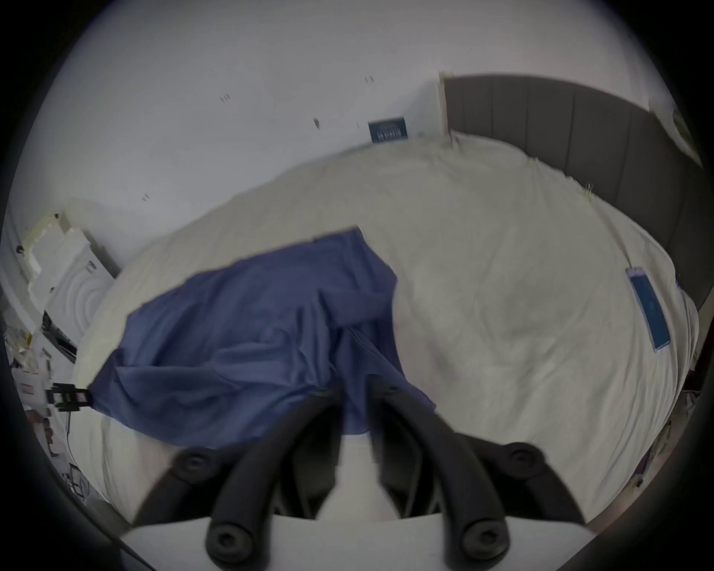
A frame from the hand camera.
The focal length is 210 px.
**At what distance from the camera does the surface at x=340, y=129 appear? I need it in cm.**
I'd say 76.9 cm.

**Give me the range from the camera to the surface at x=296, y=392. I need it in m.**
I'd estimate 0.176 m.

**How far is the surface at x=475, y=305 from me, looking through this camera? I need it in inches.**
It's roughly 8.1 in from the lens.

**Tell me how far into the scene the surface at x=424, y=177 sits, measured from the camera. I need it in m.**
About 0.425 m.

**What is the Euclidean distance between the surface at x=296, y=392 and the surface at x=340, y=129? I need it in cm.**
Around 98.8 cm.

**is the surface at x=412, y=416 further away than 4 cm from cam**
Yes

